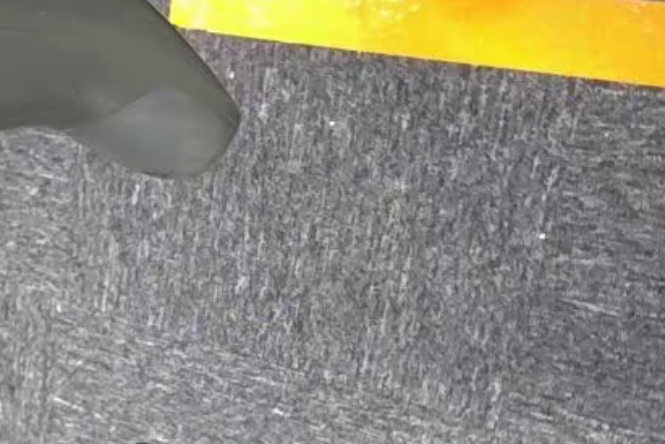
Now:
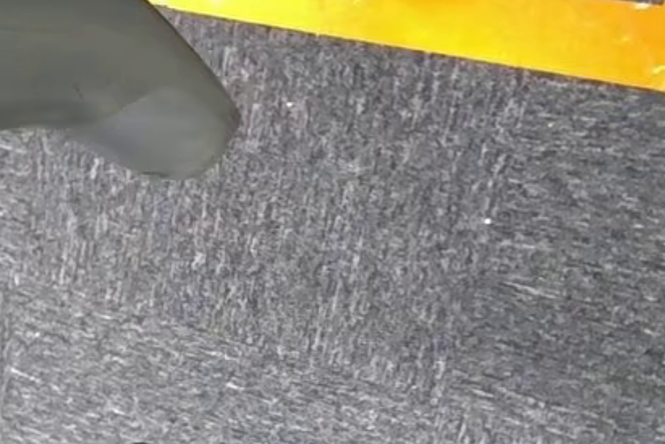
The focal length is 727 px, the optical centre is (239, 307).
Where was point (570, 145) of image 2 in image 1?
[628, 154]
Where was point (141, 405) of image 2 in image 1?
[185, 433]
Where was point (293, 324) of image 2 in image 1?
[340, 348]
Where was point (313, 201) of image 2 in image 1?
[358, 221]
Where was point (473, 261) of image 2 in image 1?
[527, 278]
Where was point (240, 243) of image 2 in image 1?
[284, 266]
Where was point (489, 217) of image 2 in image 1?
[544, 232]
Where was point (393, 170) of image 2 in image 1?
[442, 187]
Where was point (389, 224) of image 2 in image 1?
[438, 242]
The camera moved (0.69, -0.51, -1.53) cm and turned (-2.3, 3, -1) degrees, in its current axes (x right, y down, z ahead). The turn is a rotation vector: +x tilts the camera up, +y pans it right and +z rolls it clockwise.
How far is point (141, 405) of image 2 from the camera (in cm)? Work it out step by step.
In image 1: (185, 433)
Lens distortion: small
Corrected for the turn = (185, 433) rotated by (2.3, -3, 1) degrees = (145, 402)
Disparity in x = 145 − 141 = 4 px, too small to triangulate
Depth ≈ 81.2 cm
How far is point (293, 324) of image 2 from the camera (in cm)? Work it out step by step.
In image 1: (340, 348)
Lens distortion: small
Corrected for the turn = (340, 348) rotated by (2.3, -3, 1) degrees = (301, 320)
Disparity in x = 301 − 293 = 8 px, too small to triangulate
Depth ≈ 72.3 cm
